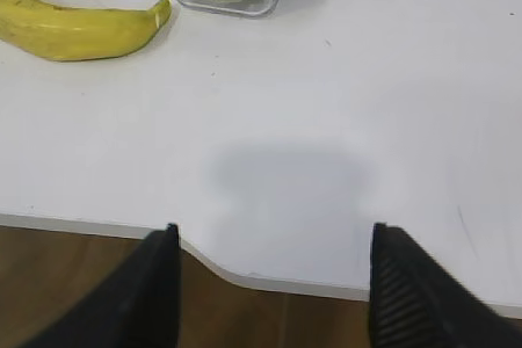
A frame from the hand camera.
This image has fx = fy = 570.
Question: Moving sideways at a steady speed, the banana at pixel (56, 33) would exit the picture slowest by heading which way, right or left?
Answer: right

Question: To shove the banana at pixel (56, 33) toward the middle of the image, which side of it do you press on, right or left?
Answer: left

